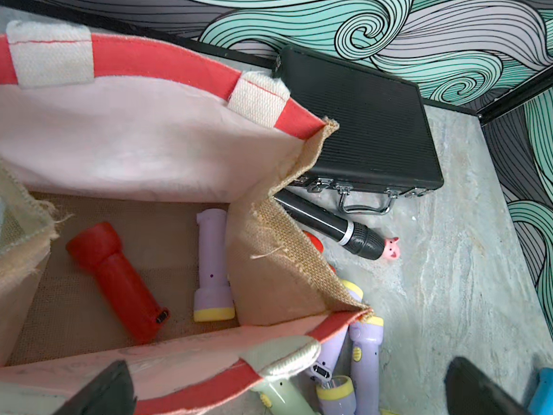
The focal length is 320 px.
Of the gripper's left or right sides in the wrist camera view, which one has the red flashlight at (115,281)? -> Left.
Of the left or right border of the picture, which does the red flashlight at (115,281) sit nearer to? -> Left.
